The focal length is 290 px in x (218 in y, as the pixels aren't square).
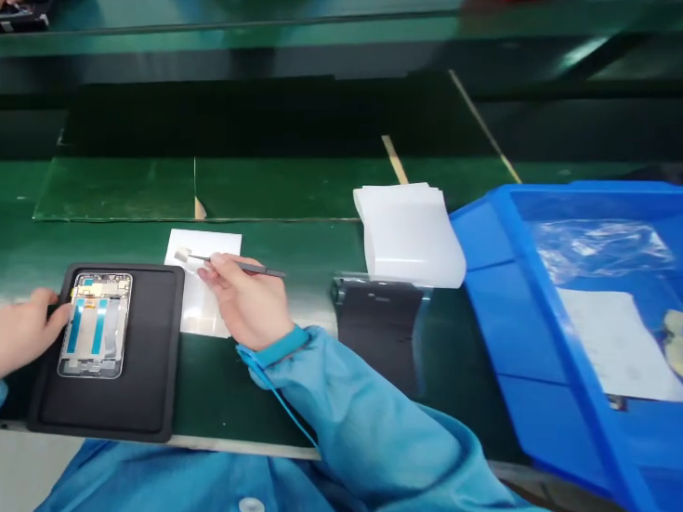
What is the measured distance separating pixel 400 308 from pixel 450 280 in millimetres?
88

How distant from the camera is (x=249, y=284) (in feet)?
0.971

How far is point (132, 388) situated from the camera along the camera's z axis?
0.272 metres

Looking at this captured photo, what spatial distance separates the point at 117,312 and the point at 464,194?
51.8 centimetres

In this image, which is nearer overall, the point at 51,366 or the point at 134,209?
the point at 51,366

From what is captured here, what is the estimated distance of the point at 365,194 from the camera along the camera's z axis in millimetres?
474

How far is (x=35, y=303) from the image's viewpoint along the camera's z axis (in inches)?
8.41

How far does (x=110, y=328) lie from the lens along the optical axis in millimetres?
283

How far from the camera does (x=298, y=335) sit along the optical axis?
0.982ft

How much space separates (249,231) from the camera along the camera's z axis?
1.342 ft

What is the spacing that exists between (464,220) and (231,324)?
1.112 feet

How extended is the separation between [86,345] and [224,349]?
16.8 centimetres

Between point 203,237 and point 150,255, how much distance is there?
8.2 centimetres

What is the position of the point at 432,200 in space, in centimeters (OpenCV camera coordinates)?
(10.7, -9.9, 51.0)

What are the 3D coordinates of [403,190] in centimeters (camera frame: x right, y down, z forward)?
(7.4, -11.8, 49.6)

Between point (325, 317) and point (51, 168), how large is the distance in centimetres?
50.9

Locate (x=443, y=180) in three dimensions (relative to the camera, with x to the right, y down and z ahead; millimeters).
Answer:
(130, -146, 555)

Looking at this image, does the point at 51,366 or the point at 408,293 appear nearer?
the point at 51,366

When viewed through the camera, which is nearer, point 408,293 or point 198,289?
point 198,289

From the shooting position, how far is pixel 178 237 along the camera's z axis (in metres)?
0.364

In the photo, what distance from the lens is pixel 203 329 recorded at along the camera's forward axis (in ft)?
1.126
